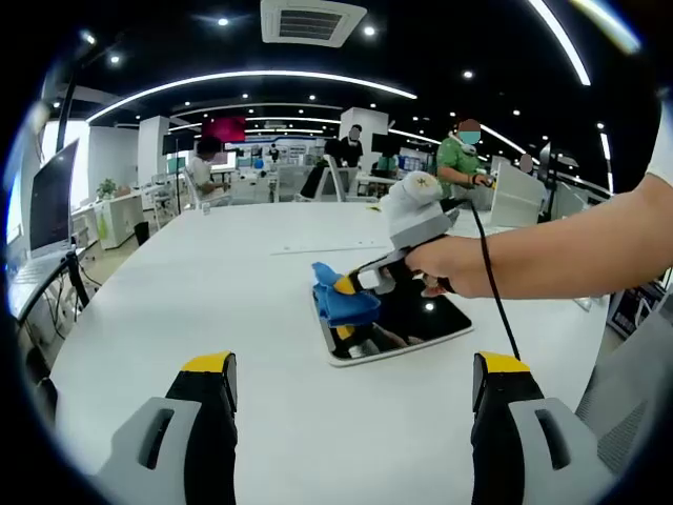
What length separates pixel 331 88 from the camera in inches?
166.47

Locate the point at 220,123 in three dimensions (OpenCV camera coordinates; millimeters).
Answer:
(-1624, -1692, 2101)

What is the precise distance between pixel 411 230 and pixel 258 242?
45.3cm

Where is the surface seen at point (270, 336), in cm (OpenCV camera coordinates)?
(-10.4, 10.5, 27.3)

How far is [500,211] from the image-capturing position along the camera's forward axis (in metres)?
1.02

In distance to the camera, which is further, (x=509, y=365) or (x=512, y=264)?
(x=512, y=264)

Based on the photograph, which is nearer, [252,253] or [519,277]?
[519,277]

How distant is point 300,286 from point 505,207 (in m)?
1.21

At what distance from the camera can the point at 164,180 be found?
2738 millimetres

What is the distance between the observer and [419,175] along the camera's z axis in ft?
0.72

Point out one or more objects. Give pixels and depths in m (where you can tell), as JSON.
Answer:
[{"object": "blue cleaning cloth", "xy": [340, 298], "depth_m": 0.316}, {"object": "white table", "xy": [211, 305], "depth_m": 0.309}, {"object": "dark rectangular mirror", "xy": [420, 320]}]

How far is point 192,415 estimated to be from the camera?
0.05 metres

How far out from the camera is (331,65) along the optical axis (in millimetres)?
3082

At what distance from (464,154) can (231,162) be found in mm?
2688

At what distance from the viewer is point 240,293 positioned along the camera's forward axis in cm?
35.1

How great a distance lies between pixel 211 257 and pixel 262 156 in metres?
6.34

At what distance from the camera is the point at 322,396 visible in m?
0.20

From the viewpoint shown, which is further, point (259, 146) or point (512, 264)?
point (259, 146)
